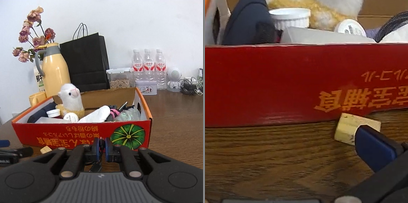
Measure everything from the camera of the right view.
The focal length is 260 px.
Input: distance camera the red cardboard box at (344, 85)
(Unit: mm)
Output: 182 mm
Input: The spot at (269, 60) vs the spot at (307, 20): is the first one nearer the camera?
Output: yes
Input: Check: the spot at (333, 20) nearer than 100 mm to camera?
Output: no
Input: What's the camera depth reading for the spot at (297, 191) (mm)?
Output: 157 mm
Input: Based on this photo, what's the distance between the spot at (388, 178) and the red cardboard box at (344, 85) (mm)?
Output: 110 mm
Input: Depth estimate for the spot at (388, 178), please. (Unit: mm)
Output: 78 mm
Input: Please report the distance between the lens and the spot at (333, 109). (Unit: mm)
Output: 197 mm
